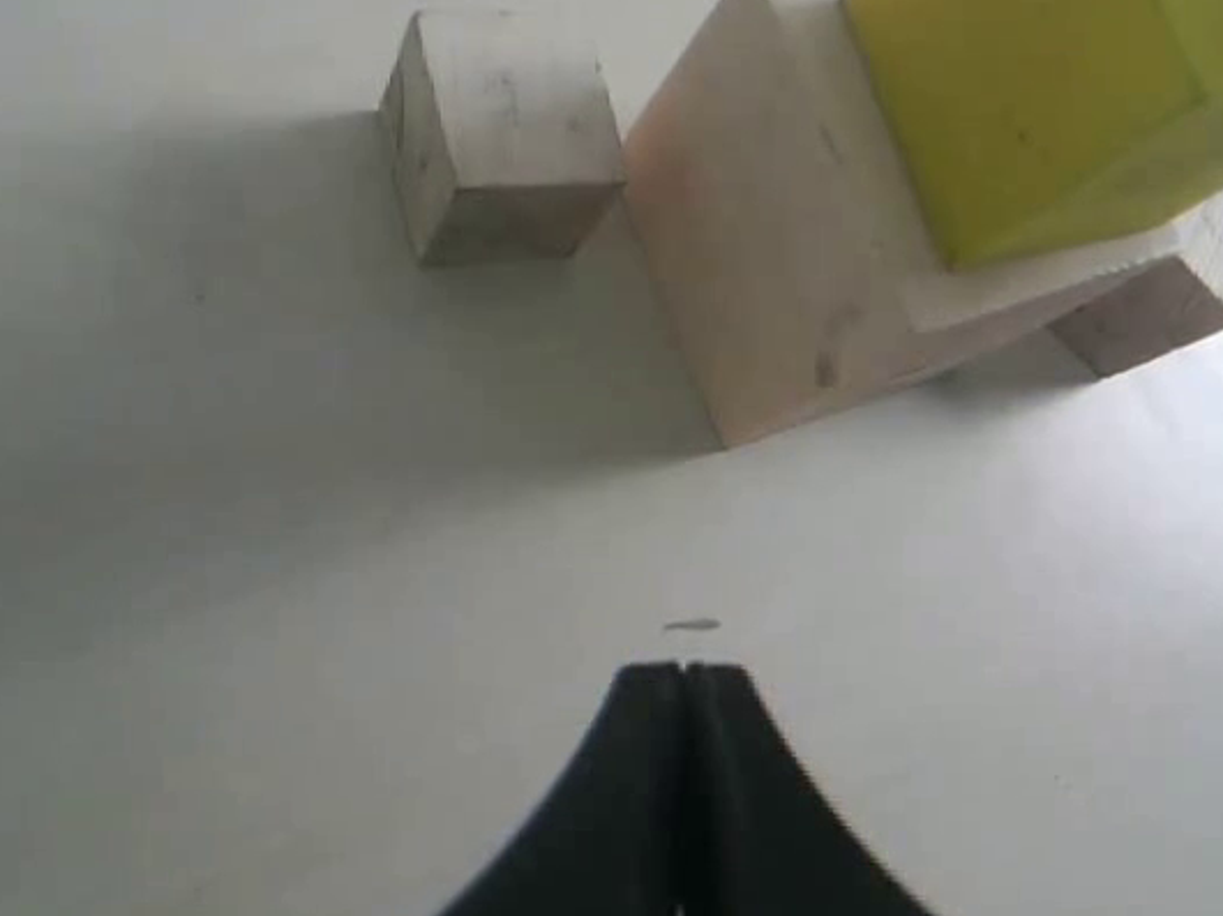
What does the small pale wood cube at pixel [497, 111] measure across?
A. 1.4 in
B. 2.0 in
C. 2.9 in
B
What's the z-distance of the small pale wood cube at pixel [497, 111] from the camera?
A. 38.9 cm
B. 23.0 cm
B
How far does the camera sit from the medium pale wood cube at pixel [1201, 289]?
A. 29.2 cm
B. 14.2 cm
A
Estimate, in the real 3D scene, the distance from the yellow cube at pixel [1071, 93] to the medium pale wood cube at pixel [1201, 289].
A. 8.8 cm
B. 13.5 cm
B
